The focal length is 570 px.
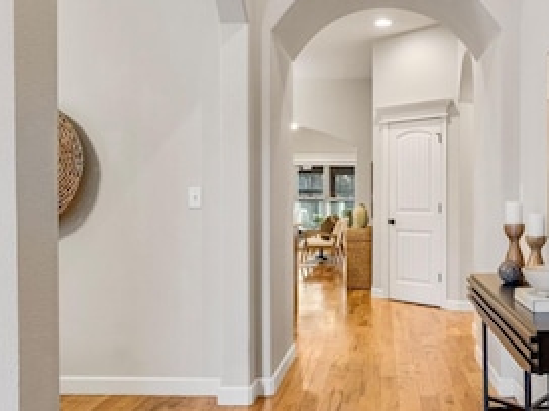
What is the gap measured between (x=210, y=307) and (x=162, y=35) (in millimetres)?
1662

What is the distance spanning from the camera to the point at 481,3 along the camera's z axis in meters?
3.19

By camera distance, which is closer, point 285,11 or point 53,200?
point 53,200

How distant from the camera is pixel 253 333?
11.3ft

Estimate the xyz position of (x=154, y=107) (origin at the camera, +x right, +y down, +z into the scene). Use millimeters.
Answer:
(-681, -590, 3620)

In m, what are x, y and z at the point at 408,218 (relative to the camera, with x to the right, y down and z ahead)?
(1.62, 0.16, 6.56)

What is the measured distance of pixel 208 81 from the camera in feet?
11.6

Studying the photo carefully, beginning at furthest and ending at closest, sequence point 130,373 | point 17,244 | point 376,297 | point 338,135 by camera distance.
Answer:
point 338,135 > point 376,297 > point 130,373 > point 17,244

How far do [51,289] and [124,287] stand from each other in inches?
93.3

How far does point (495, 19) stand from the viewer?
10.4 feet

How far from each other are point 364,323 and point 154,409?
2.55m

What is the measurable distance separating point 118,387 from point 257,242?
1233 mm

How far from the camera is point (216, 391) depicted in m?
3.51

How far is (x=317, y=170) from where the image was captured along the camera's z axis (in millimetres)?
11416

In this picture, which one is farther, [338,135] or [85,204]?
[338,135]

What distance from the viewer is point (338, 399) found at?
333 centimetres

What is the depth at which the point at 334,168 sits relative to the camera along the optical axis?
11.2 m

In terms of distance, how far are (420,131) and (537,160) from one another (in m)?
3.81

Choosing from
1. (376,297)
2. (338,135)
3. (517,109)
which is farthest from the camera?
(338,135)

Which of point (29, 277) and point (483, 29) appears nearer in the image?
point (29, 277)

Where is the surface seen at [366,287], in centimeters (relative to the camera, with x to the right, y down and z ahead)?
(126, 108, 743)

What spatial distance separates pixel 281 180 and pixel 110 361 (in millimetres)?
1544

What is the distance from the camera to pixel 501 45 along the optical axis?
124 inches
